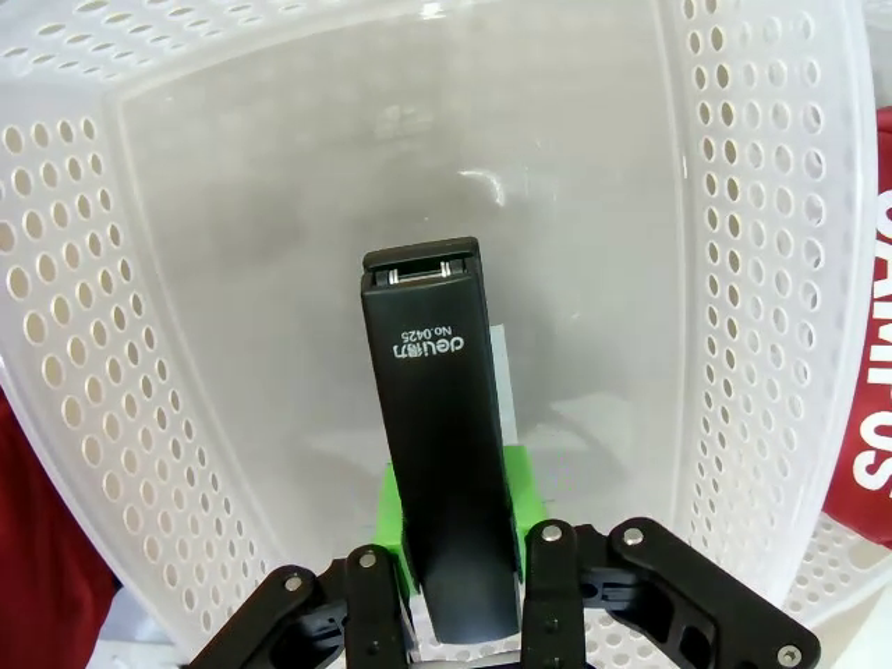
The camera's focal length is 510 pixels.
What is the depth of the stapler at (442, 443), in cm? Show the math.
Real span ≈ 2.7 cm
Endpoints: (389, 450), (502, 436)
Span in pixels = √((502 − 389)² + (450 − 436)²) = 114 px
Depth = focal length × real span ÷ span in pixels = 510 × 2.7 ÷ 114 = 12.1 cm
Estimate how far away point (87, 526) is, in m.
0.102
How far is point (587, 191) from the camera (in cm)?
15.4
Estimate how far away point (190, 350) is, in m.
0.159
